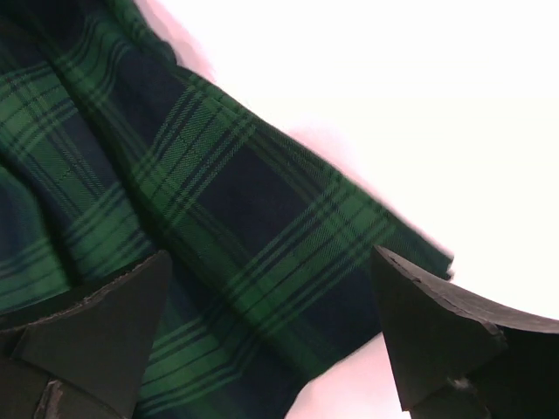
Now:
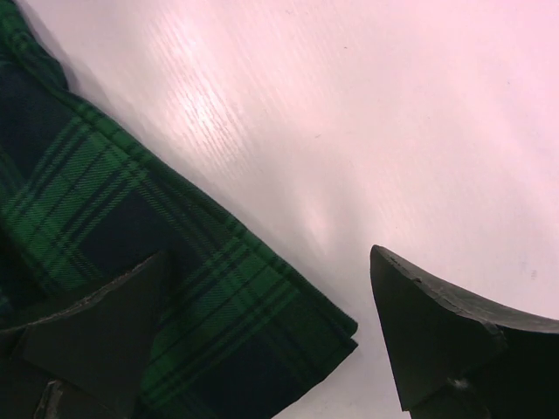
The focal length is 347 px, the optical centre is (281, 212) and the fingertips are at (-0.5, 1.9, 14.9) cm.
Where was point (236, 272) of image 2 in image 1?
[338, 212]
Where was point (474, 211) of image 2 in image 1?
out of view
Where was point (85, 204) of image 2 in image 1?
[201, 162]
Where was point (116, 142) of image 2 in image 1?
[226, 105]
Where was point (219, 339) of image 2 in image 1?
[326, 271]
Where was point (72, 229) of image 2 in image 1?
[190, 185]
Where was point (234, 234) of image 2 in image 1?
[333, 179]
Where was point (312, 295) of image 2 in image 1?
[407, 231]
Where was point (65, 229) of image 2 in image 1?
[183, 185]
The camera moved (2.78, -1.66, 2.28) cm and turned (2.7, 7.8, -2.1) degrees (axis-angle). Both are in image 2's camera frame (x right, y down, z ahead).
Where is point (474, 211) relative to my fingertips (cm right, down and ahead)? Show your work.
In image 1: out of view, so can't triangulate
Estimated depth ≈ 19.1 cm
Right of the camera ≈ 10.8 cm
Down from the camera ≈ 0.0 cm
From the fingertips = (right, down, depth) − fingertips = (10.8, 0.0, 19.1) − (-0.5, 1.9, 14.9) = (11.3, -1.9, 4.2) cm
Between the fingers? no
